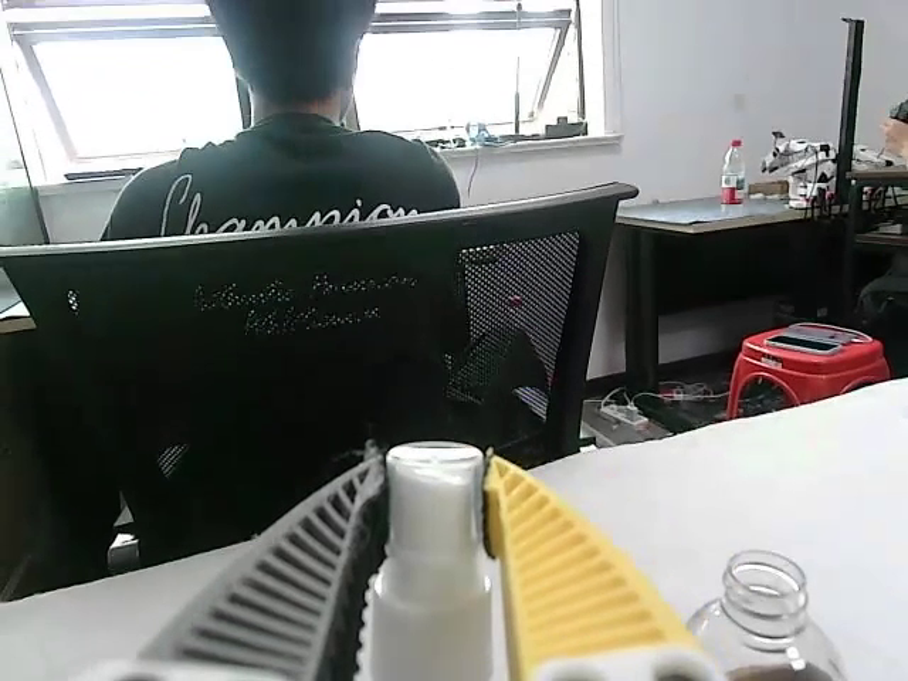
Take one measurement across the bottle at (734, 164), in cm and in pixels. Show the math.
Physical size: about 16.7 cm
Edge pixels: (734, 139), (734, 203)
Apparent size = 203 - 139 = 64 px
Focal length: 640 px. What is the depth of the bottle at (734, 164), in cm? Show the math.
Distance from the camera = focal length * physical size / apparent size = 640 * 16.7 / 64 = 167.0 cm
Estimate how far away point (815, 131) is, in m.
2.15
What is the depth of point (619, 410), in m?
1.95
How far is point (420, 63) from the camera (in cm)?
188.6
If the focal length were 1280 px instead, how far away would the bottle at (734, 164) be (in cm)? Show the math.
Distance from the camera = focal length * physical size / apparent size = 1280 * 16.7 / 64 = 334.0 cm
